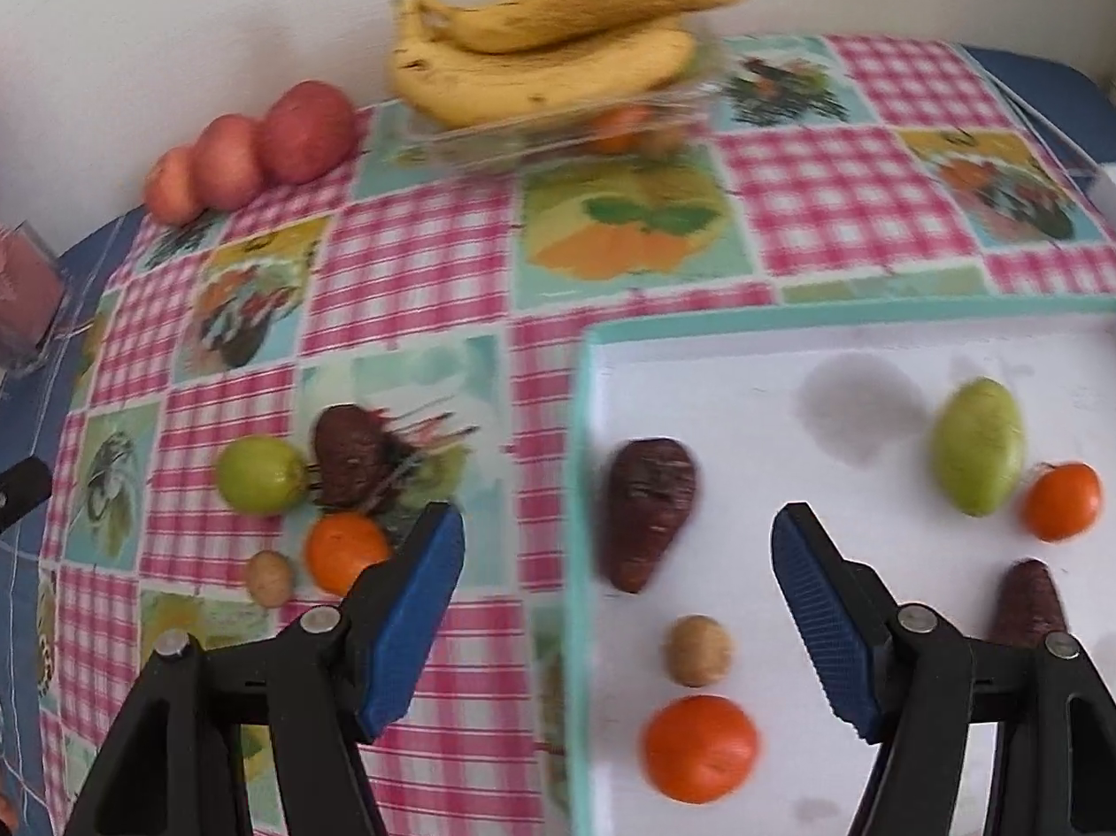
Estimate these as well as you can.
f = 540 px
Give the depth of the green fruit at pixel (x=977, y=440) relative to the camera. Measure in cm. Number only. 16.4
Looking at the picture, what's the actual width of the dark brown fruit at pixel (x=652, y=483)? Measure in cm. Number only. 2.9
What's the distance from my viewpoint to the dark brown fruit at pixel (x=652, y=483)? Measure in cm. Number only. 17.7
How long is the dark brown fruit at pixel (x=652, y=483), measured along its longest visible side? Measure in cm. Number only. 5.2
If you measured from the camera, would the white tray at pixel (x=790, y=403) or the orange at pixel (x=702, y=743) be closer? orange
